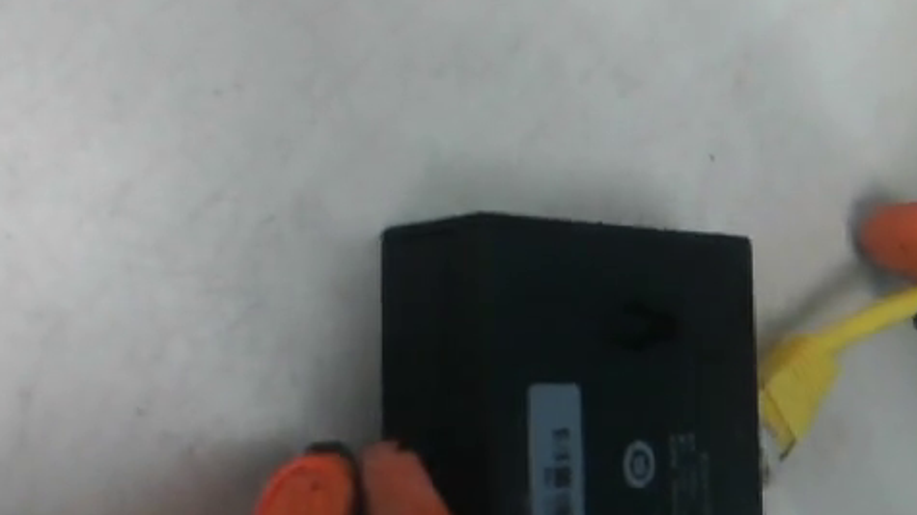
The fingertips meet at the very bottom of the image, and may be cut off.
The gripper needs to line up with the black network box located at (589, 421); what side-to-side move does that take?
Answer: It's 26mm to the right.
What is the depth value of the black network box located at (589, 421)?
Answer: Looks like 113mm.
